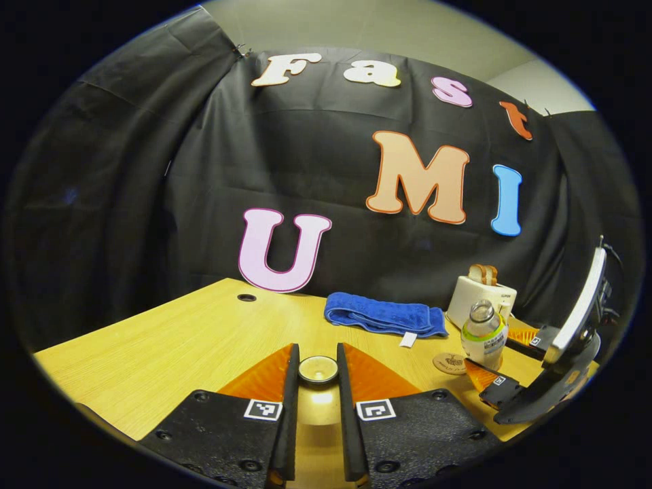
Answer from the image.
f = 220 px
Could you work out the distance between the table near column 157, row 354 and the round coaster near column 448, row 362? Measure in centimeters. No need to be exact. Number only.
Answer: 52
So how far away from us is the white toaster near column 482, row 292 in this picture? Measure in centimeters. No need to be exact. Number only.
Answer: 44
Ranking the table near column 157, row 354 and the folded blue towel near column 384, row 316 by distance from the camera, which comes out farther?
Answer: folded blue towel
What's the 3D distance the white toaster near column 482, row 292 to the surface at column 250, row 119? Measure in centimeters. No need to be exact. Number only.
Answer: 107
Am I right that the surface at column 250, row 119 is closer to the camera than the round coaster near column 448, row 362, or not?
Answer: No.
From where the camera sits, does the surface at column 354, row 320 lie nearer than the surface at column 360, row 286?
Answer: Yes.
